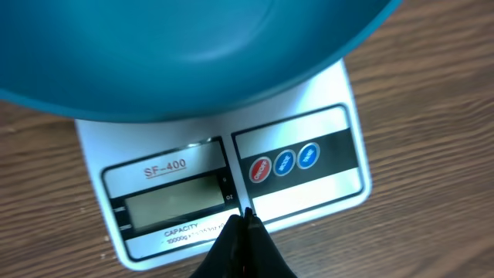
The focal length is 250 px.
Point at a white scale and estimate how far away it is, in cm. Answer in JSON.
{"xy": [270, 157], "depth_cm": 14.3}
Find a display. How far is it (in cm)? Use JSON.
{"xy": [164, 205], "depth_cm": 14.0}
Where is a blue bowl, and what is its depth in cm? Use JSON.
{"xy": [129, 61], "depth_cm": 11.7}
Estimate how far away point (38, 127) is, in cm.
15.5
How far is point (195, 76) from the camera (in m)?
0.119
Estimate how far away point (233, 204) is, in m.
0.143
